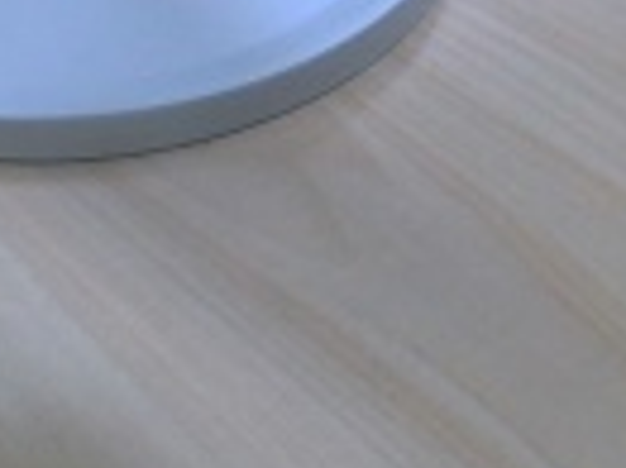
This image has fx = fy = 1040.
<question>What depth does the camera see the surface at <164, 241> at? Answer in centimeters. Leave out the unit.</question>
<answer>21</answer>
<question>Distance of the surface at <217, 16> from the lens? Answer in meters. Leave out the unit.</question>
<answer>0.24</answer>
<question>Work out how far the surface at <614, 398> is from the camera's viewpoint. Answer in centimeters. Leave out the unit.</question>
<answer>19</answer>
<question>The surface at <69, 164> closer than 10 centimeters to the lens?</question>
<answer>no</answer>
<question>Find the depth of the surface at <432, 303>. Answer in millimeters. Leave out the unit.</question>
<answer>204</answer>
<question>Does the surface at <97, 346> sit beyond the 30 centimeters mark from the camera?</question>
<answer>no</answer>
